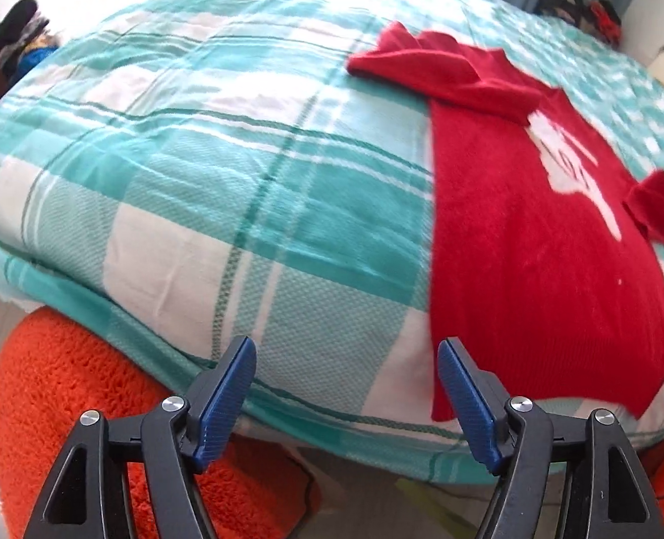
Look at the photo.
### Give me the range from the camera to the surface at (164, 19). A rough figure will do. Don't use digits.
thirty centimetres

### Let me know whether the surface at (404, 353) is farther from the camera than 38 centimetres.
no

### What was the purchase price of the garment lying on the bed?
The price of the garment cannot be determined from the photo.

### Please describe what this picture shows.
The picture shows a red knitted sweater with a white design laid out on a teal and white plaid bedspread, with a fluffy orange item below the edge of the bed and the two fingers of a gripper in the foreground.

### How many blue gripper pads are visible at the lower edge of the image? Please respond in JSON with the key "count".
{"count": 2}

